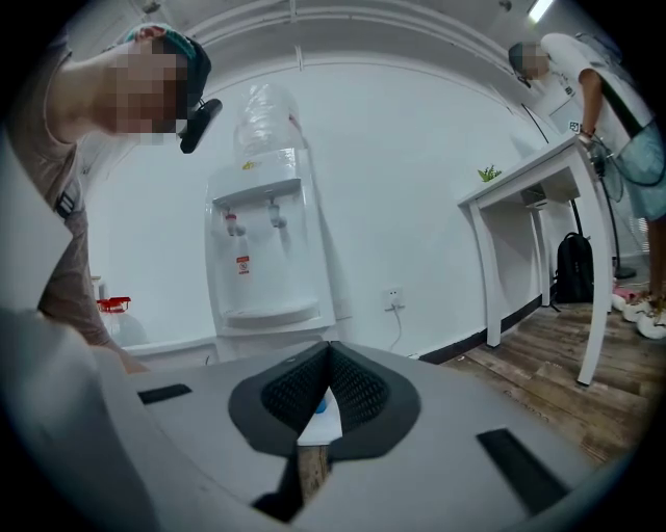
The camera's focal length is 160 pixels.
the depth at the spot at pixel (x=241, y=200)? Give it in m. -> around 0.359 m
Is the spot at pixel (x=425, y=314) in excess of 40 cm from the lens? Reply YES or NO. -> YES
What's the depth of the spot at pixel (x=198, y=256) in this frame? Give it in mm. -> around 608 mm
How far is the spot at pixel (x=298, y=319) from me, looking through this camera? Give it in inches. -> around 12.2 in
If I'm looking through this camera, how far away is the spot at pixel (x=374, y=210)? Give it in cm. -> around 63.6 cm
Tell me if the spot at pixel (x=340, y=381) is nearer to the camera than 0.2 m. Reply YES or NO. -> YES
